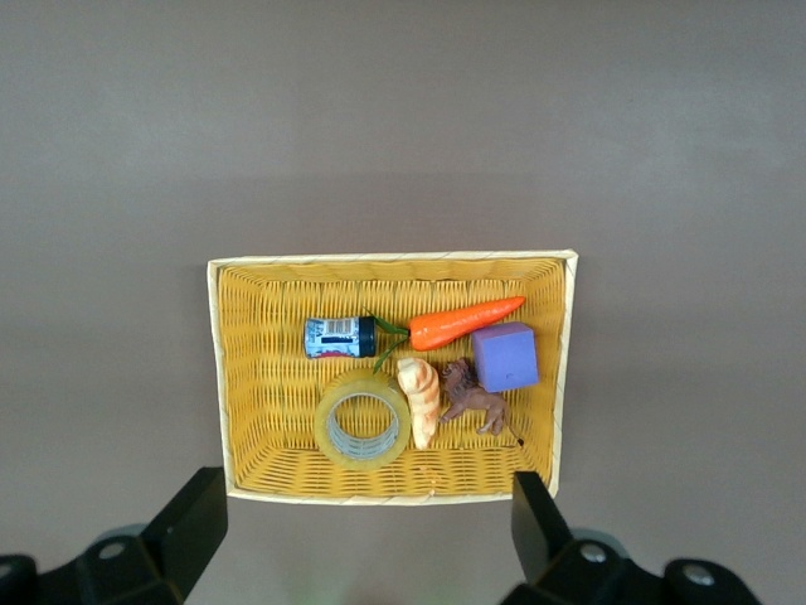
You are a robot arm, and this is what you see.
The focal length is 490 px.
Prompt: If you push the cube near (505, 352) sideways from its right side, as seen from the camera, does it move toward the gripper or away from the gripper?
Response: Toward the gripper.

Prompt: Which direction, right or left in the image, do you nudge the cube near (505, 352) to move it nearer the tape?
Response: Left.

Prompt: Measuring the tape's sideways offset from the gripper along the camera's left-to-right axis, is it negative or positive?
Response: Negative.

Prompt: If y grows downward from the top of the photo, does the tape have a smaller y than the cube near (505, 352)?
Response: No.

